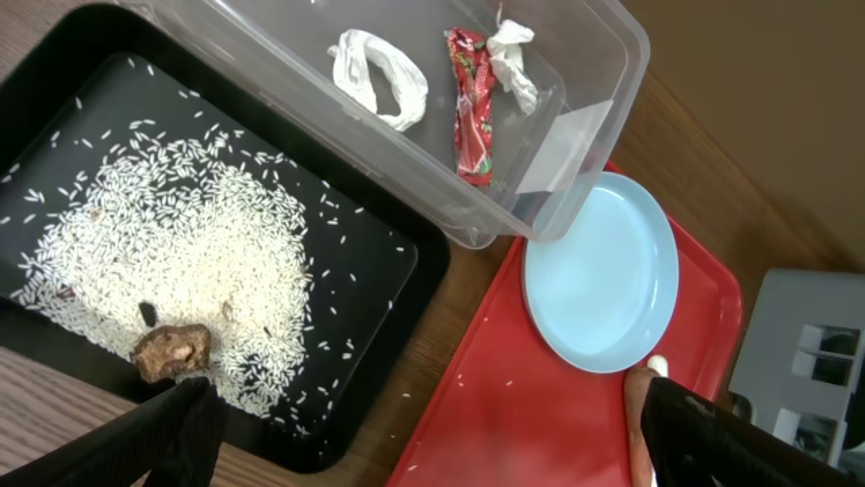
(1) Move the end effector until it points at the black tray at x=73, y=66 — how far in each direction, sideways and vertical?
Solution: 21.3 centimeters left; 5.4 centimeters up
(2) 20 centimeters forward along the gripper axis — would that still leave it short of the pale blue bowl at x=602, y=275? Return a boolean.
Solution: true
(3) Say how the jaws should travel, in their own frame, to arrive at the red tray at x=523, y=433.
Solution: 8.0 centimeters right; 24.5 centimeters down; 20.1 centimeters forward
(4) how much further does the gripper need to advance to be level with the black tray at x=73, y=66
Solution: 20.6 centimeters
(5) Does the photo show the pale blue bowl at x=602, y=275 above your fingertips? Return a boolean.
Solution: true
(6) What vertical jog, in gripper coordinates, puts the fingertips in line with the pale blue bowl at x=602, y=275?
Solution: 13.9 centimeters down
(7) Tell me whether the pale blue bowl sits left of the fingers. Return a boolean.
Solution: false
